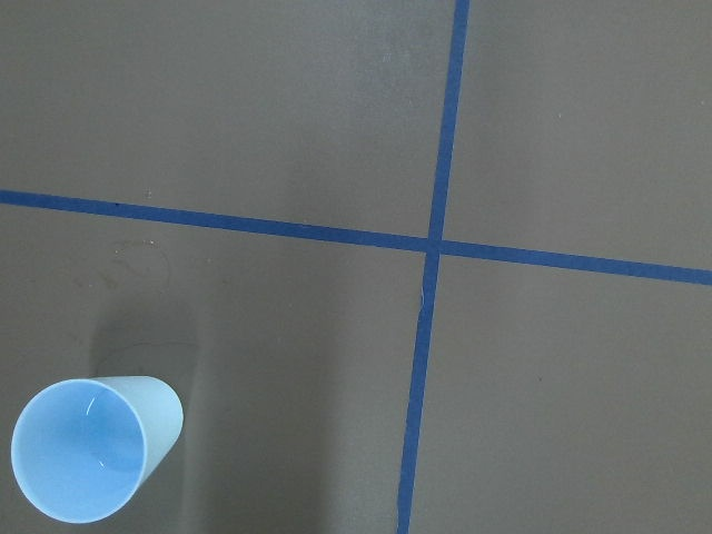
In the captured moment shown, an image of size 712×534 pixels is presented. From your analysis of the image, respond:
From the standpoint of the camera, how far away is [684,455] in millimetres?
354

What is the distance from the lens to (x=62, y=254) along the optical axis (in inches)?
14.64

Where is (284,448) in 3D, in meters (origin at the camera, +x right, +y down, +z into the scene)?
(-0.051, 0.129, 0.361)

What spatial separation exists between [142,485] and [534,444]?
0.278 metres

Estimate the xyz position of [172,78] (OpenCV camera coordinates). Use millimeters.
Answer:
(-134, -137, 376)

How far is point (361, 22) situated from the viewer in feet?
1.228

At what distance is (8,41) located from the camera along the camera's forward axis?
38.1 cm

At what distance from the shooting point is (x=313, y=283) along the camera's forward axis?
0.366m

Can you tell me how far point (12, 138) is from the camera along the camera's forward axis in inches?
14.85

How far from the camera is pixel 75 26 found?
1.248 feet

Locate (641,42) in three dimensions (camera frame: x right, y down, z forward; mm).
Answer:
(205, -160, 368)

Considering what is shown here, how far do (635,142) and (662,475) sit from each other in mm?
233

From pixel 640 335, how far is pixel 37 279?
0.432 m

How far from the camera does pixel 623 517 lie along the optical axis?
13.88 inches

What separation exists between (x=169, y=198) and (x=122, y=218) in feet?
0.121

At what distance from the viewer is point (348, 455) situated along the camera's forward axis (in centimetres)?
35.9

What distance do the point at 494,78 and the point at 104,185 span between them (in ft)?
0.963

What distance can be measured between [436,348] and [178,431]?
0.189 metres
